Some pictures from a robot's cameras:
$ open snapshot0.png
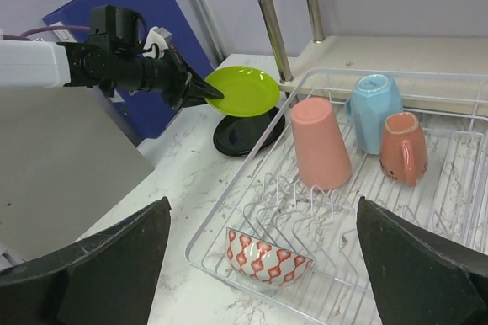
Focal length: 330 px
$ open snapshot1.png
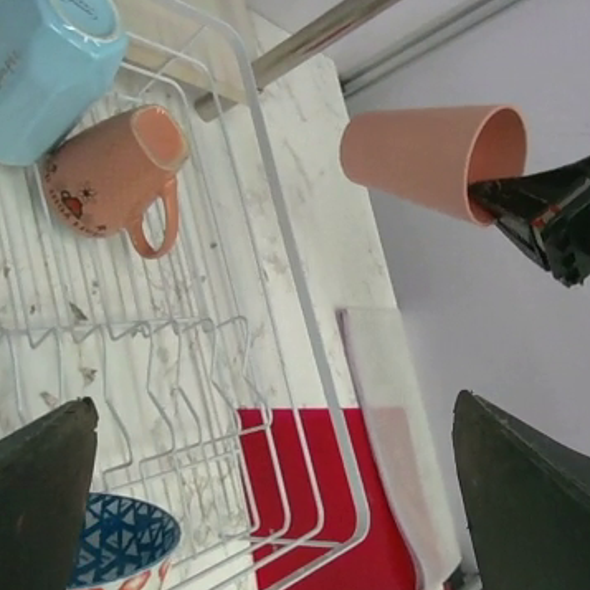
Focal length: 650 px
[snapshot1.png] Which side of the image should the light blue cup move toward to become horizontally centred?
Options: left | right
right
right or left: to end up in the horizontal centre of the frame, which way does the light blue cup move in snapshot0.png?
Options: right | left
left
